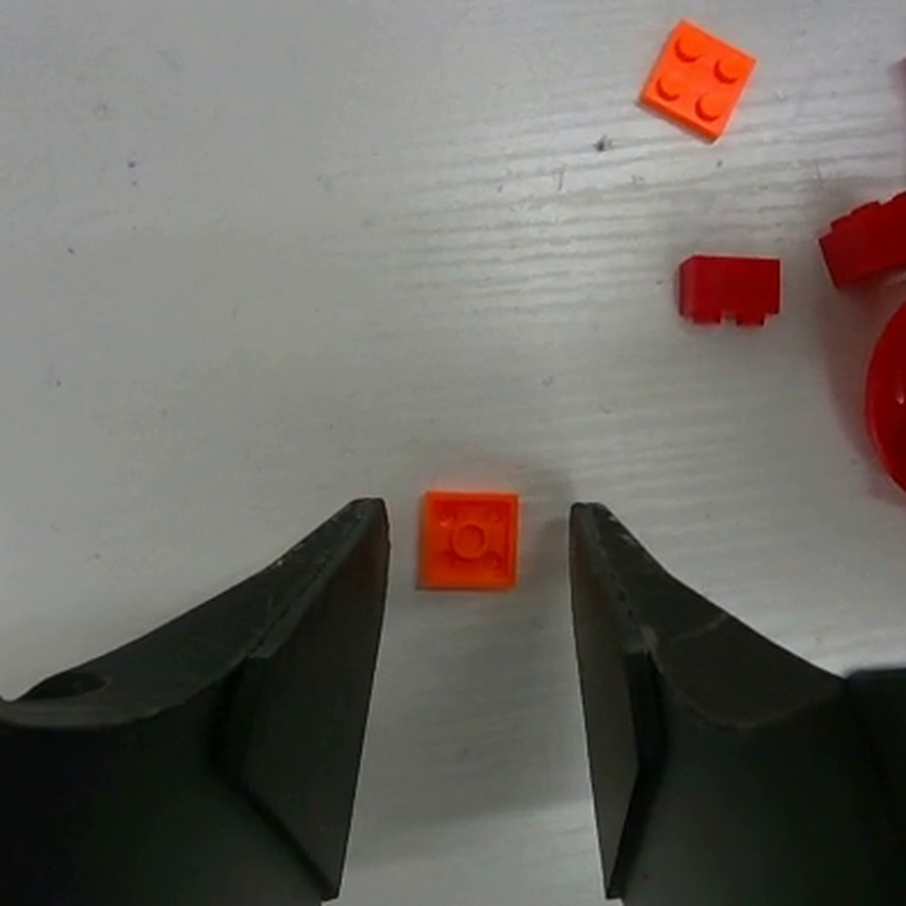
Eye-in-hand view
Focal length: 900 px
From this vantage point, how far off is the small orange lego seen at (696, 83)? -> 0.16m
0.03m of clearance, enough for the small orange lego seen at (696, 83)? (yes/no) -> Yes
